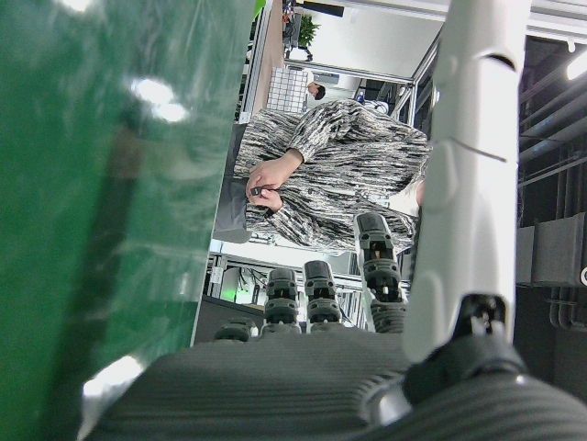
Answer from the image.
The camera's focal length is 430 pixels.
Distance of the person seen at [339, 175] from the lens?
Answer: roughly 1.374 meters
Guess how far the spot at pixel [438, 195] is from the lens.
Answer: roughly 0.170 meters
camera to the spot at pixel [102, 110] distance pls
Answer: roughly 0.146 meters
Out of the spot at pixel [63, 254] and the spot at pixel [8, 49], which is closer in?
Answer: the spot at pixel [8, 49]
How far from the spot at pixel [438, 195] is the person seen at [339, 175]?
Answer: roughly 1.216 meters
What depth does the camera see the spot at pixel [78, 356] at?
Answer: roughly 0.154 meters
